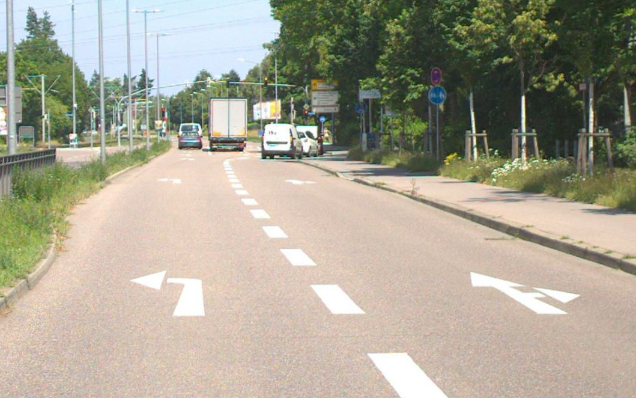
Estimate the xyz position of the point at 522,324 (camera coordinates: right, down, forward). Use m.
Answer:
(1.56, 0.95, 15.84)

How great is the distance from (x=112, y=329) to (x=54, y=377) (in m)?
2.97

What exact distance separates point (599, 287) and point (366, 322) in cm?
446

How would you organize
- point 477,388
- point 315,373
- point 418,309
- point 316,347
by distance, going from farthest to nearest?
point 418,309 > point 316,347 > point 315,373 > point 477,388

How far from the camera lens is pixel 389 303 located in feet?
57.6

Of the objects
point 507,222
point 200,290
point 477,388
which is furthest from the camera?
point 507,222

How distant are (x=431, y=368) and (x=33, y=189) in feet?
59.3

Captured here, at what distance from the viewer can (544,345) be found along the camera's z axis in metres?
14.4

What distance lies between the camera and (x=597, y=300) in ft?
59.5

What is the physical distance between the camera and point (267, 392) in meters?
11.8

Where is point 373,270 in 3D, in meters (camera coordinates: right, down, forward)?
(0.59, 0.75, 21.66)

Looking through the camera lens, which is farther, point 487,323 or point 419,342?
point 487,323

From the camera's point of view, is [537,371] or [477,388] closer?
[477,388]

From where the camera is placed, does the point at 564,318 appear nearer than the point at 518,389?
No

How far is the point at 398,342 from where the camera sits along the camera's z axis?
14.4 metres

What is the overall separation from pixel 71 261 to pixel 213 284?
3.61 meters

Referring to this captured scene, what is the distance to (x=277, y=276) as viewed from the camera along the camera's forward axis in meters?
20.5

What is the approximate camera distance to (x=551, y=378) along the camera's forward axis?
40.7 feet

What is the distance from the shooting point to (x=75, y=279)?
789 inches

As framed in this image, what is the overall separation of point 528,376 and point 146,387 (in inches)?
93.4

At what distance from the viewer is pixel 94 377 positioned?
12.3m

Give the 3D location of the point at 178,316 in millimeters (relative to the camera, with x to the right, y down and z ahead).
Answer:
(-1111, 923, 16309)

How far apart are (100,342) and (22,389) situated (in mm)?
2637
